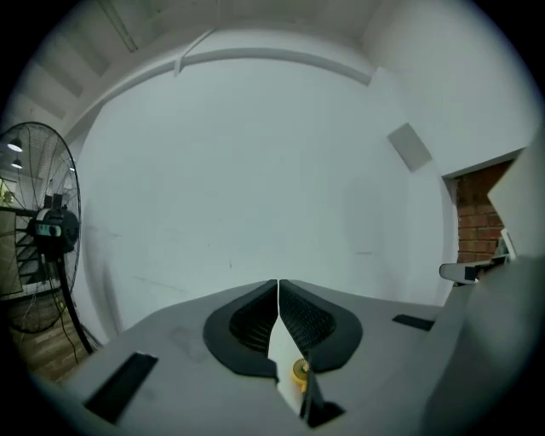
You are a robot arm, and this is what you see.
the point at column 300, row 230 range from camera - 0.39 m
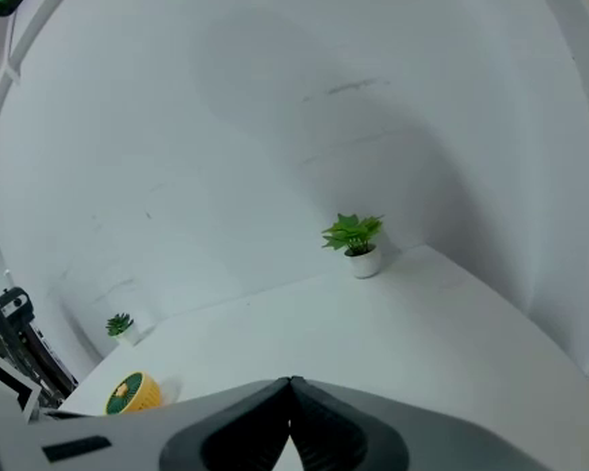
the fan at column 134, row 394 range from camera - 0.15 m
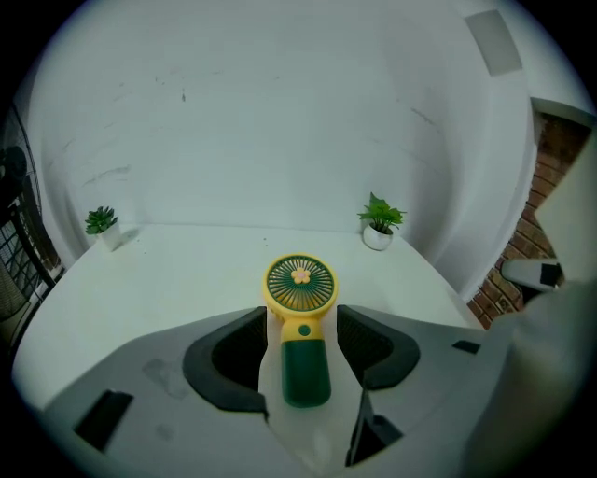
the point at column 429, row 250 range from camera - 0.38 m
